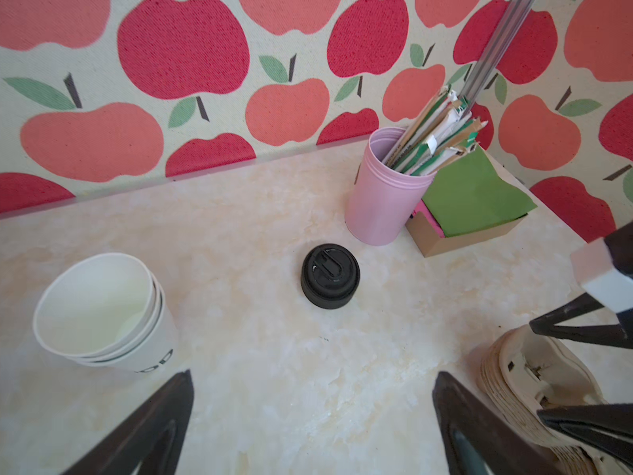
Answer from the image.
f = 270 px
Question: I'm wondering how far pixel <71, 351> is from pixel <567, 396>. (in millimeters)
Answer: Approximately 533 millimeters

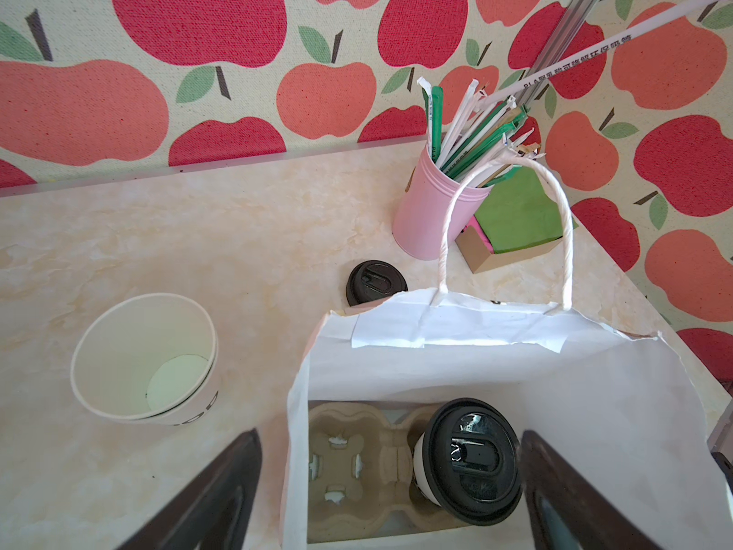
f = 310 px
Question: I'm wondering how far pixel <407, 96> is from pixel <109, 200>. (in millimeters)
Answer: Approximately 495 millimeters

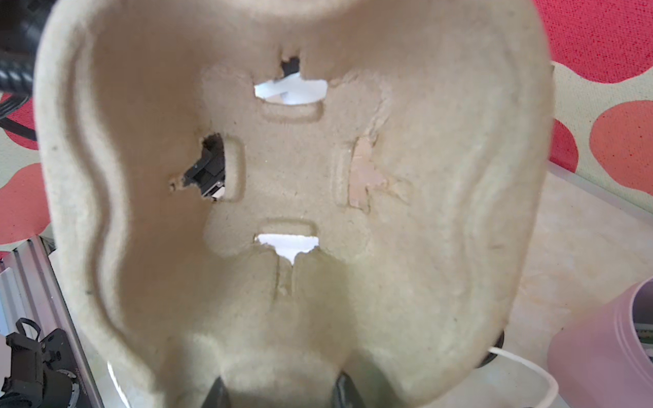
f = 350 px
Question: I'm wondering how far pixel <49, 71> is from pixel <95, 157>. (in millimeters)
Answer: Approximately 18 millimeters

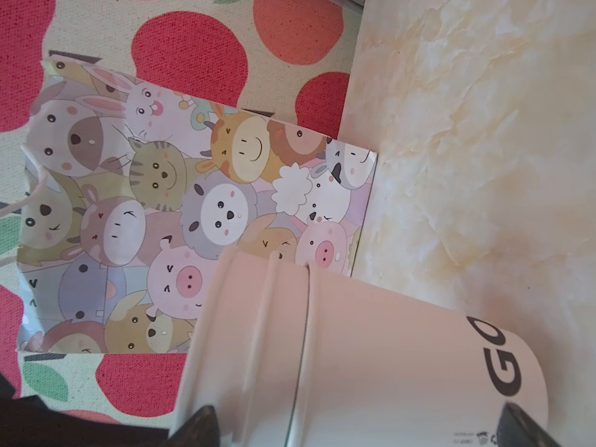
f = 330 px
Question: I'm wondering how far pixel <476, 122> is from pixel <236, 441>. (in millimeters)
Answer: Approximately 216 millimeters

